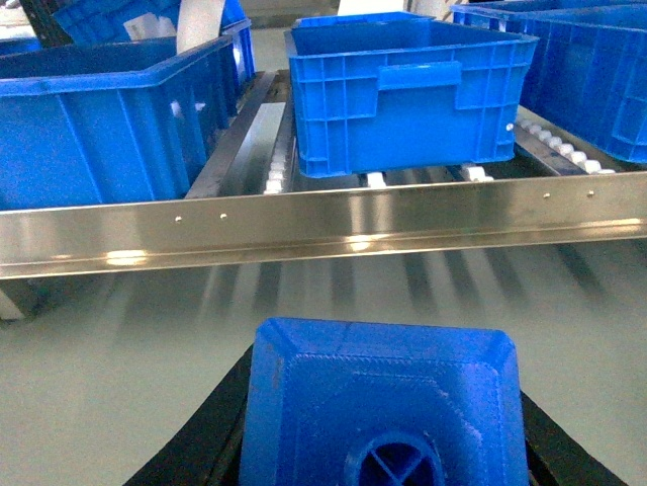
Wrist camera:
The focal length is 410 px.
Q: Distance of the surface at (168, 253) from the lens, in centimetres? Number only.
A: 55.7
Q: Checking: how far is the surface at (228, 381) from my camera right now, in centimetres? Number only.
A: 7.7
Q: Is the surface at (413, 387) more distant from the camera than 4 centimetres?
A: Yes.
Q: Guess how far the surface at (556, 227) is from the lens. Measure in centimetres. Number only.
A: 55.3
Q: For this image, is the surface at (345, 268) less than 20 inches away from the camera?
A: No.
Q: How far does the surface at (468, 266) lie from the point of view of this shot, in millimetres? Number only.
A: 922
